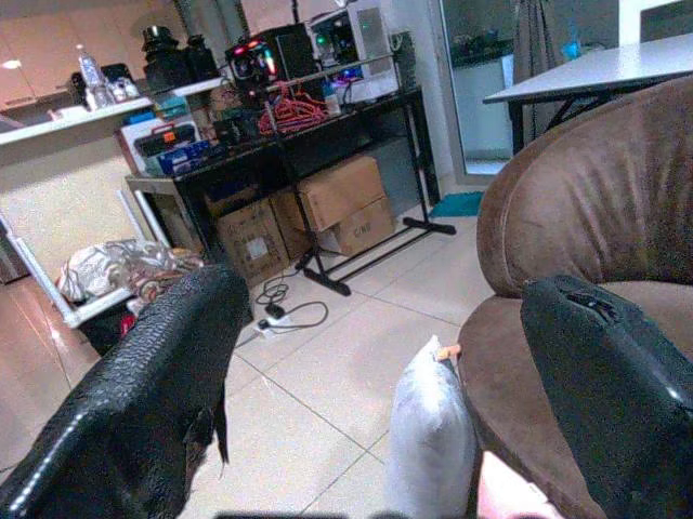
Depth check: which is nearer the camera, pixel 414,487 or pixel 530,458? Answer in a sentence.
Pixel 530,458 is closer.
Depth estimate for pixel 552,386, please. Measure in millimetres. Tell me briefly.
89 mm.
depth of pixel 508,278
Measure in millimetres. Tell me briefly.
Roughly 878 mm from the viewpoint.
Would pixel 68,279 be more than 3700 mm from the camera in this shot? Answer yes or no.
no
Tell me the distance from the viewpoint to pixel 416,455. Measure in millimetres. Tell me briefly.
727 mm from the camera.
